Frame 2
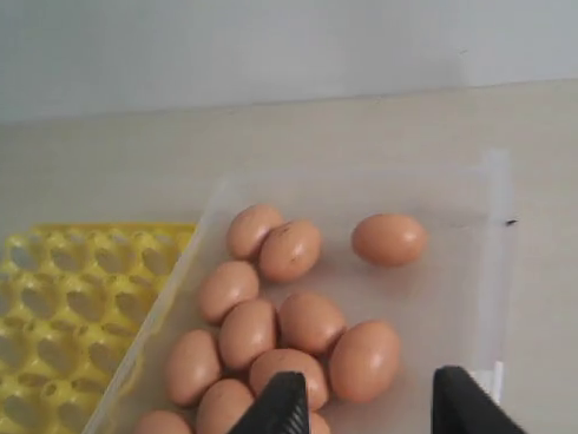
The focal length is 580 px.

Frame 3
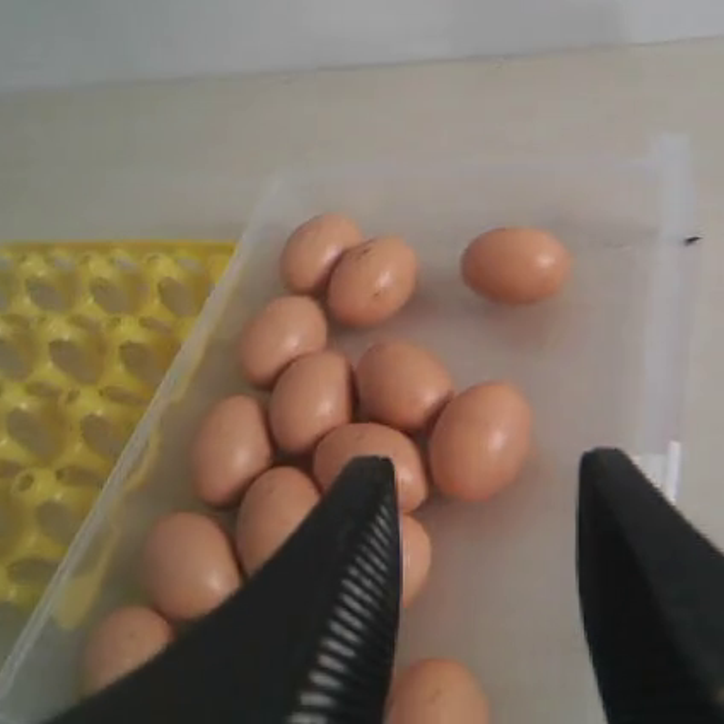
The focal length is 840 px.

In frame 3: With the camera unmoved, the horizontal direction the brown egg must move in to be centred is left.
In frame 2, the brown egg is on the right.
